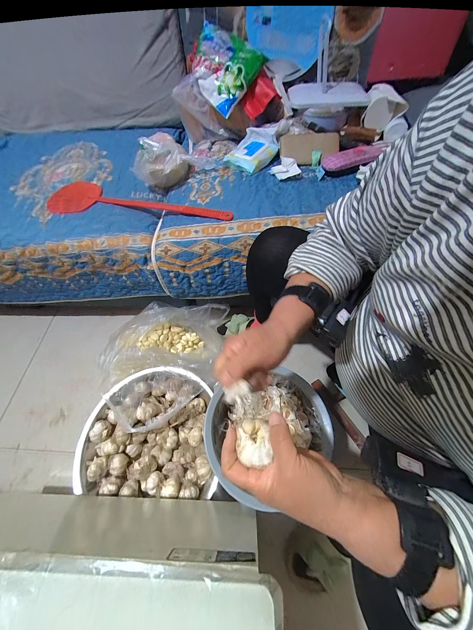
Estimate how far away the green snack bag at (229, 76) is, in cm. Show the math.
Endpoints: (242, 39), (203, 96)
Actual size ≈ 17.2 cm
Apparent size = sqrt((242 - 203)^2 + (96 - 39)^2) = 69 px
Focal length ≈ 220 px
Distance from the camera = focal length * actual size / apparent size = 220 * 17.2 / 69 = 54.8 cm
